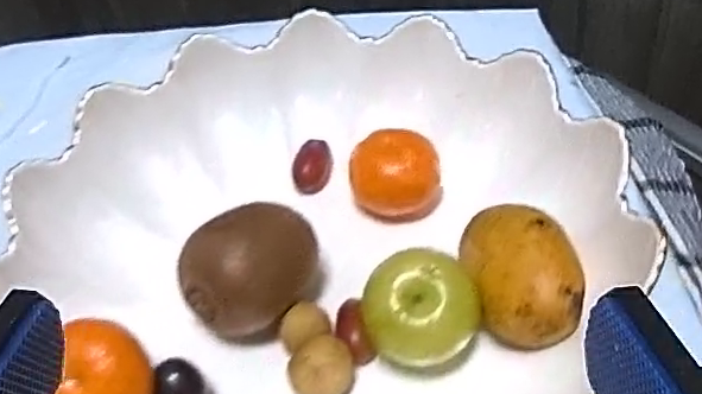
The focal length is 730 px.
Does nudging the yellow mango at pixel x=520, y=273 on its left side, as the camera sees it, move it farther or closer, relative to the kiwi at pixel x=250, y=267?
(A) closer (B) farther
B
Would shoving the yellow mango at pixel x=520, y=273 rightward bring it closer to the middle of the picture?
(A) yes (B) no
B
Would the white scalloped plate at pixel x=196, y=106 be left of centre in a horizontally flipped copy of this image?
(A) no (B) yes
A
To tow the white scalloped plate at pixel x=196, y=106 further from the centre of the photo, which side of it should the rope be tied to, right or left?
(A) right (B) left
B
